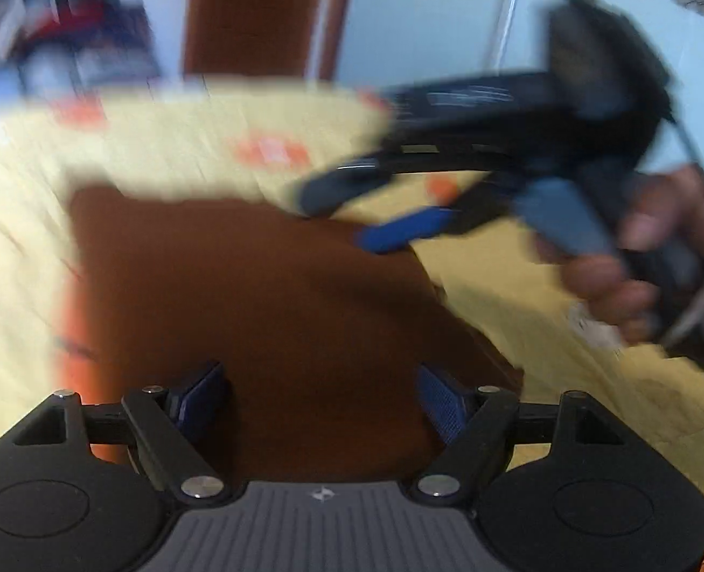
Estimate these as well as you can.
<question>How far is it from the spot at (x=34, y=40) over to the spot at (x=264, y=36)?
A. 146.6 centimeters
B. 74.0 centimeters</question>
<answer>A</answer>
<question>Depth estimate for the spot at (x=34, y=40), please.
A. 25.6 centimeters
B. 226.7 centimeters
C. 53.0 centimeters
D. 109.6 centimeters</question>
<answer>D</answer>
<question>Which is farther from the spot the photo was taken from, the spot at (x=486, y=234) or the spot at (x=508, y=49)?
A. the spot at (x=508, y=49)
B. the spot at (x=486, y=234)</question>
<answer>A</answer>
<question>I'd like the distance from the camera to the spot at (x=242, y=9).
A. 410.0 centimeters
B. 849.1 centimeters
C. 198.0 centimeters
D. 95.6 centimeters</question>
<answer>C</answer>
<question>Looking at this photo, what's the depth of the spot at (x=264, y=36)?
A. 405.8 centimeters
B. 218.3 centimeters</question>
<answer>B</answer>
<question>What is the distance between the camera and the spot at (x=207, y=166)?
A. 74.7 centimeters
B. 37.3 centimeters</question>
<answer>B</answer>
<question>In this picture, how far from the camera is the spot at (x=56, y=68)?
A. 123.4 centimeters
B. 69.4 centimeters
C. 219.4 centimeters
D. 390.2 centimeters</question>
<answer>A</answer>
